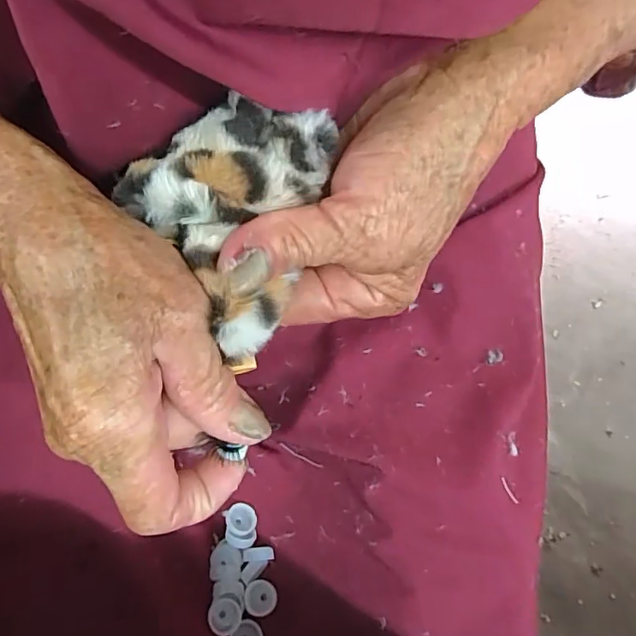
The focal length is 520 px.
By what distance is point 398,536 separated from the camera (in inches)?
9.57

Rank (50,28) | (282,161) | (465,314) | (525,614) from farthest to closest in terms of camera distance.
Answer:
1. (465,314)
2. (525,614)
3. (282,161)
4. (50,28)

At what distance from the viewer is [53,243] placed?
0.487 feet

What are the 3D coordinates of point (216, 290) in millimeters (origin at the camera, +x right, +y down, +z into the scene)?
(-33, -9, 164)

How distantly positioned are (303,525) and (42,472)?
139mm

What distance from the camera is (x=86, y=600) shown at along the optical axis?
25.0 cm

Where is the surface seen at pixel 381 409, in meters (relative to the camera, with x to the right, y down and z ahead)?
(0.031, 0.046, 0.261)

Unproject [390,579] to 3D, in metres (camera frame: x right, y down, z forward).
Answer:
(0.033, 0.122, 0.242)

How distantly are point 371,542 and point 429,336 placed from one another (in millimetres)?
106

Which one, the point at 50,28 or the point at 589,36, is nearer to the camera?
the point at 50,28

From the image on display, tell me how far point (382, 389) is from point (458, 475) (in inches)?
2.10

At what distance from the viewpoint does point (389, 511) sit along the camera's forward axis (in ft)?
0.80

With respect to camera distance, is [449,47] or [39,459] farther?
[39,459]

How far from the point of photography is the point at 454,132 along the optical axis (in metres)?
0.17

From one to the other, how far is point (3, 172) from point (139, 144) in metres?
0.05

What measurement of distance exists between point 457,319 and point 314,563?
149 mm

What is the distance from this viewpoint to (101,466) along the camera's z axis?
5.80 inches

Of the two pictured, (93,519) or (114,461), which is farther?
(93,519)

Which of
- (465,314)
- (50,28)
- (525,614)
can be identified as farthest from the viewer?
(465,314)

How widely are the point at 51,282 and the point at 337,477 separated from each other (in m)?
0.17

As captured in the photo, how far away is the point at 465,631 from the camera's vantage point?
0.23m

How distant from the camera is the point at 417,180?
0.17 metres

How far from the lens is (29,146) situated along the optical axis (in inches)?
6.52
